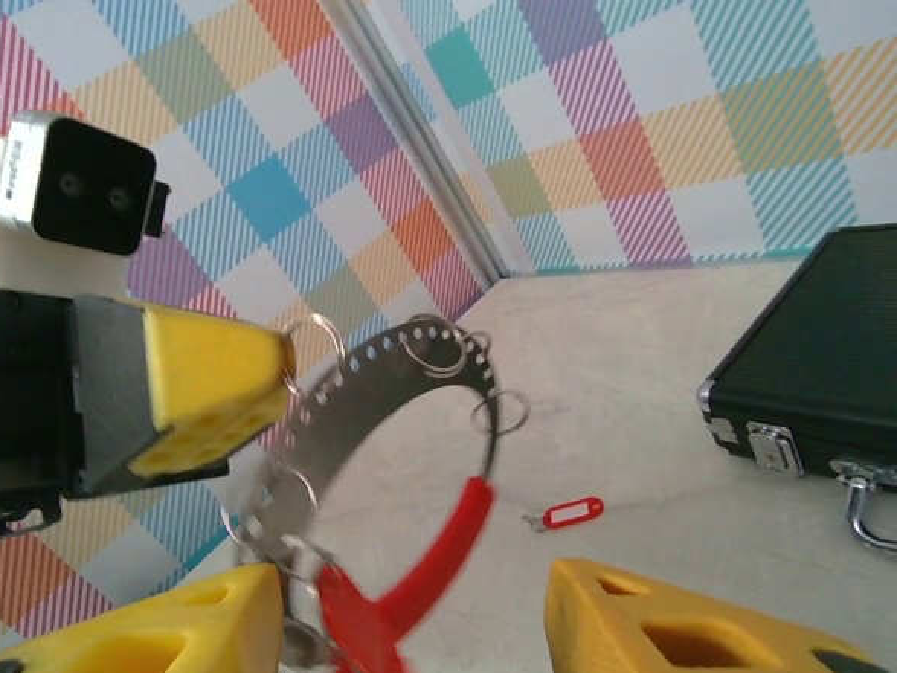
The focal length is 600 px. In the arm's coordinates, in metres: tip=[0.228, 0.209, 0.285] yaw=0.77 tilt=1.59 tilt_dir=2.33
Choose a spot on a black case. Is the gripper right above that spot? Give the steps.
Black case: at (800, 400)
Going straight down, the gripper lands: below the image
Offset right in the image ≈ 0.155 m
Offset up in the image ≈ 0.244 m
Image right, in the arm's axes = (cos(yaw), sin(yaw)) = (cos(0.77), sin(0.77)) = (0.718, 0.696)
Image up, in the arm's axes = (-sin(yaw), cos(yaw)) = (-0.696, 0.718)
Move = offset right × image right + offset up × image up = 0.155 × (0.718, 0.696) + 0.244 × (-0.696, 0.718) = (-0.059, 0.283) m
Goal = tip + move = (0.228, 0.209) + (-0.059, 0.283) = (0.169, 0.492) m
Distance to move = √((-0.059)² + 0.283²) = 0.289 m
Lined up (within 0.02 m)? 0.289 ≥ 0.02, so no
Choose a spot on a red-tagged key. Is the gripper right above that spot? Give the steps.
Red-tagged key: at (583, 510)
Going straight down, the gripper lands: below the image
Offset right in the image ≈ 0.007 m
Offset up in the image ≈ 0.305 m
Image right, in the arm's axes = (cos(yaw), sin(yaw)) = (cos(0.77), sin(0.77)) = (0.718, 0.696)
Image up, in the arm's axes = (-sin(yaw), cos(yaw)) = (-0.696, 0.718)
Move = offset right × image right + offset up × image up = 0.007 × (0.718, 0.696) + 0.305 × (-0.696, 0.718) = (-0.207, 0.224) m
Goal = tip + move = (0.228, 0.209) + (-0.207, 0.224) = (0.021, 0.433) m
Distance to move = √((-0.207)² + 0.224²) = 0.305 m
Lined up (within 0.02 m)? 0.305 ≥ 0.02, so no
